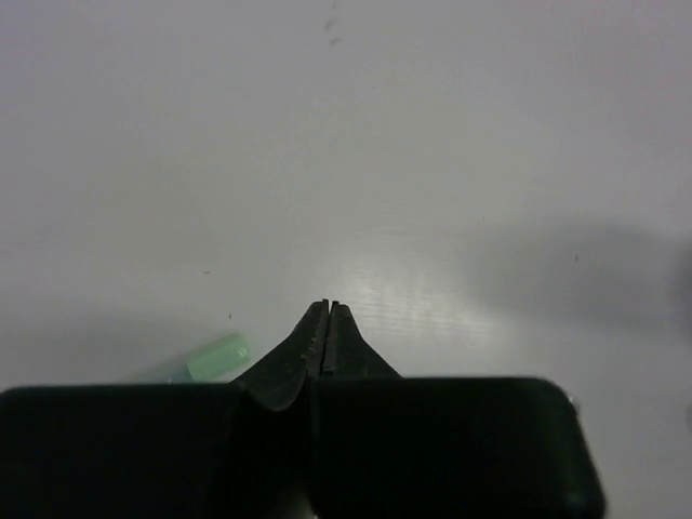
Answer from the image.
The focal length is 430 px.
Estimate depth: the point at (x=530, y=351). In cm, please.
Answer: 37.5 centimetres
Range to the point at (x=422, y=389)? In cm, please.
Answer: 3.3 centimetres
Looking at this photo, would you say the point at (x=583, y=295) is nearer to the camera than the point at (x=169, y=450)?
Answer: no
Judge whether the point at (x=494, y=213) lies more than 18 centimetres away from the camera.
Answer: yes
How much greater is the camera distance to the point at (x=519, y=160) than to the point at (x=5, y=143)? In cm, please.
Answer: 8.0 centimetres
